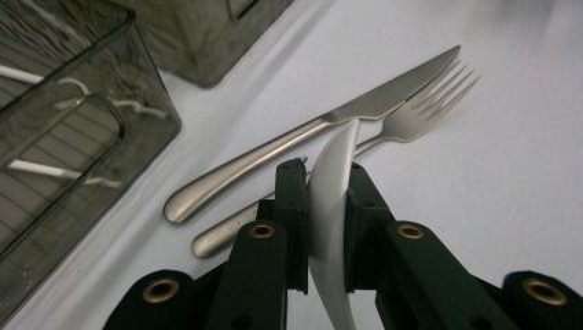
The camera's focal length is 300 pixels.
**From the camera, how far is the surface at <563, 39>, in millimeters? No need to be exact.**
231 millimetres or so.

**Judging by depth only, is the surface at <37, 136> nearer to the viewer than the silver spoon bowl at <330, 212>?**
No

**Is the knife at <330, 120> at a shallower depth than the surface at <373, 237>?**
No

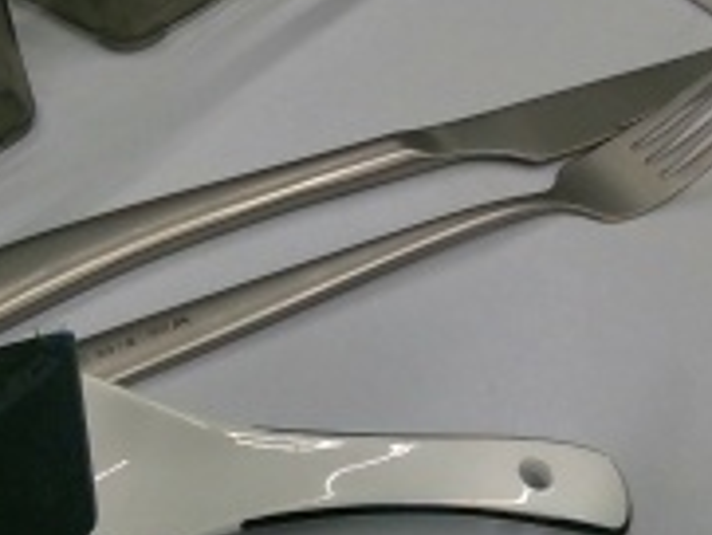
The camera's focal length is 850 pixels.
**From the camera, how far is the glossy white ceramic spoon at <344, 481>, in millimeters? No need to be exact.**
153 millimetres or so.

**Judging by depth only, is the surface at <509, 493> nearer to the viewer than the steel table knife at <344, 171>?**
Yes

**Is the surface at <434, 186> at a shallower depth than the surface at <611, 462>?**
No

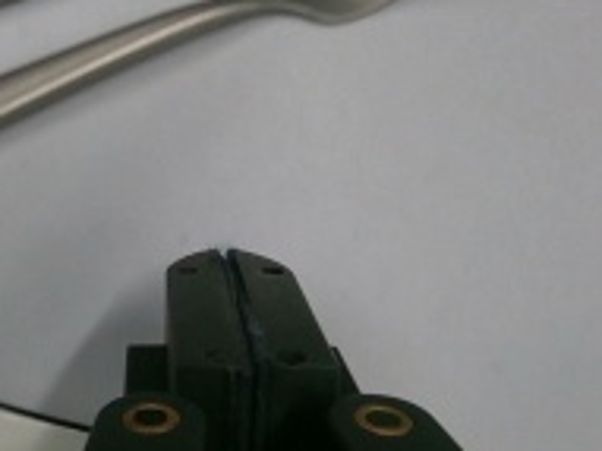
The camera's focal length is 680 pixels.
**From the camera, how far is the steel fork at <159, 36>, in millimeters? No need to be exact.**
135 millimetres or so.

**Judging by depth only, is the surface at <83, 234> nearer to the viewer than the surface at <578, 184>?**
Yes

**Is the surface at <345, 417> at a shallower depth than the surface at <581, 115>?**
Yes

